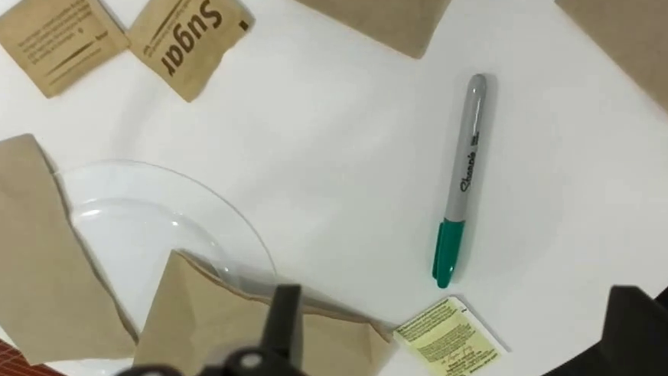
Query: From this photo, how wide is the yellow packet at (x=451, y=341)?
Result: 5.2 centimeters.
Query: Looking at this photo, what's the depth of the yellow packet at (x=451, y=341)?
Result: 39.4 centimeters.
